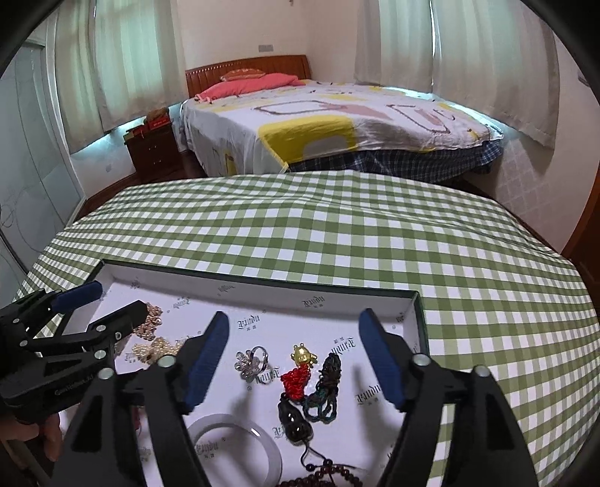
Can you tell how far the dark wooden nightstand at (152,150) is from the camera? Answer in centimetres. Round it.
Answer:
Roughly 156 cm.
The black pendant at (294,420) or the green-and-white checked cloth at (375,240): which one is nearer the camera?
Answer:
The black pendant, by the look of it.
Tell me how far it is between the dark wooden nightstand at (152,150) and the black pendant at (294,420). Answer in centimetres. Round it.
Answer:
It comes to 214 cm.
Estimate how far from the lens the bed at (338,124) is. Answer in centimetres. Round it.
Answer:
42 cm, roughly.
The spot at (187,86) is how far from the camera? Answer in centimetres. Round it.
Answer:
Close to 154 cm.
